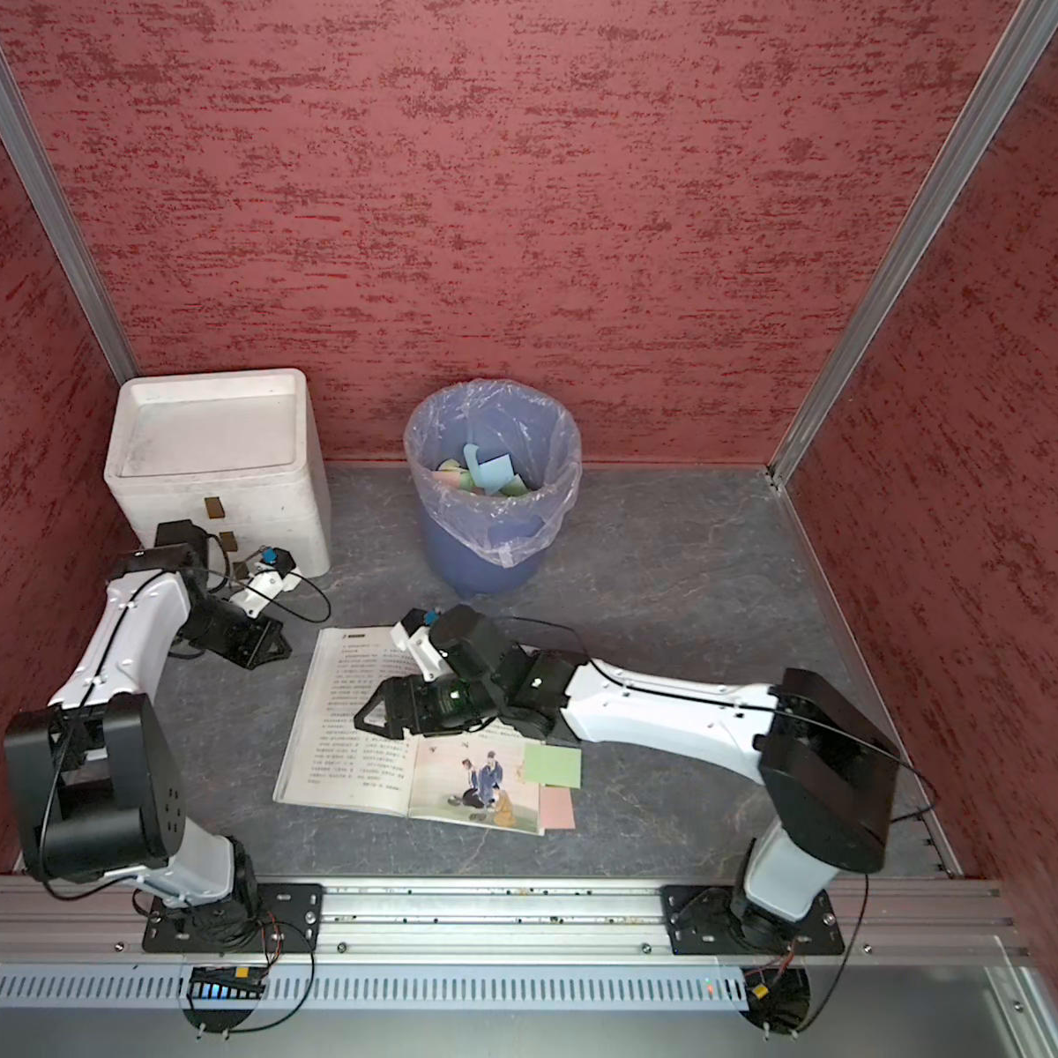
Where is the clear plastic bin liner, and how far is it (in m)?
(525, 429), 0.992 m
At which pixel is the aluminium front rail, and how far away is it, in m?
(355, 918), 0.768 m
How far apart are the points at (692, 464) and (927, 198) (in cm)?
53.9
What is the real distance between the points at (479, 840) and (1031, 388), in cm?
85.2
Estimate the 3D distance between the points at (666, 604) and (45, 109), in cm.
110.9
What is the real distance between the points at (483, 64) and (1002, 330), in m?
0.71
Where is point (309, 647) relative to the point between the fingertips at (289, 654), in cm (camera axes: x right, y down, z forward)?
-0.4, 1.7, 13.9
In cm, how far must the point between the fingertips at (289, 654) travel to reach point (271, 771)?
16.4
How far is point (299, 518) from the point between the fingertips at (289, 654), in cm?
20.4
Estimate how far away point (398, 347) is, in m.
1.07
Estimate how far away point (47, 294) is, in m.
0.89
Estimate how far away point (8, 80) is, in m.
0.77
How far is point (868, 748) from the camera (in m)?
0.48
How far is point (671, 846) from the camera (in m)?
0.81
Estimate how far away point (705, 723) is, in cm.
50.0
